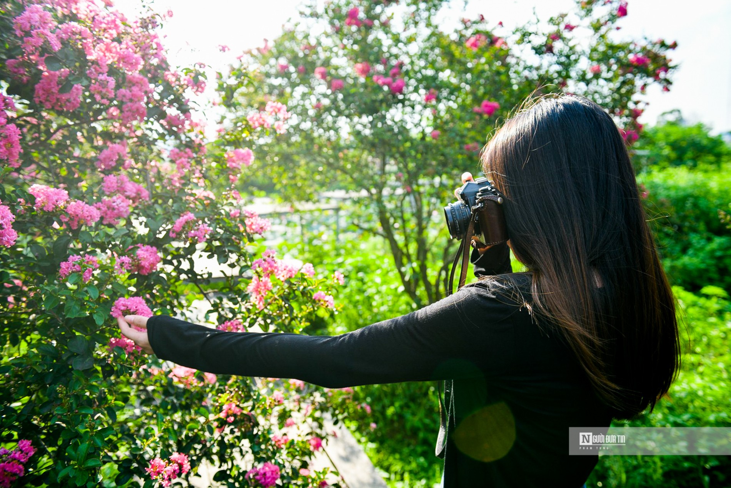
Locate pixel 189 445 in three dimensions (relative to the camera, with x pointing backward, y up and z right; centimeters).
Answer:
(-155, -72, -63)

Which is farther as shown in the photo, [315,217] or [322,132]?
[315,217]

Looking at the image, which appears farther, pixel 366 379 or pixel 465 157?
pixel 465 157

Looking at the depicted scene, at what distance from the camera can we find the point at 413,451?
306cm

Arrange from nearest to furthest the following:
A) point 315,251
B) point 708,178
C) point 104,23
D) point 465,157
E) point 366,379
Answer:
point 366,379 < point 104,23 < point 465,157 < point 315,251 < point 708,178

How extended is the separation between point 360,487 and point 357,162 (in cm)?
242

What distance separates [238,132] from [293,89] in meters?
1.96

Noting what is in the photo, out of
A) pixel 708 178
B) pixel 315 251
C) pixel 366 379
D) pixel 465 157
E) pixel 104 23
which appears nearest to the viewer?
pixel 366 379

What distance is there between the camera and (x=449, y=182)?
351 cm

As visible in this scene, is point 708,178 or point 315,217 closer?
point 315,217

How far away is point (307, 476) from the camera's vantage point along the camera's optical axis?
1.79 metres

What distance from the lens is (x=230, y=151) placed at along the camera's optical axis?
6.23 ft

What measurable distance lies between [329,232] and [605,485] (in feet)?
12.7

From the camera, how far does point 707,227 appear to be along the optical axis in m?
7.45

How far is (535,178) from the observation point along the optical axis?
3.49ft

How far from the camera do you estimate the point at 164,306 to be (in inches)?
63.0

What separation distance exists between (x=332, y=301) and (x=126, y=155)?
3.22ft

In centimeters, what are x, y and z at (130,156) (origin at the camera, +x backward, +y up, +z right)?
(-174, 35, -94)

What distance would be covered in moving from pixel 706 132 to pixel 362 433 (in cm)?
2284

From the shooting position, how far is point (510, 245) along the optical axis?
1125 mm

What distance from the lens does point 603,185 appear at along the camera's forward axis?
1.06 metres

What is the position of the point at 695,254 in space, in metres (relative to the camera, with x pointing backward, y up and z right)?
(-6.24, -0.14, 4.73)

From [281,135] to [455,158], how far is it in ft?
4.66
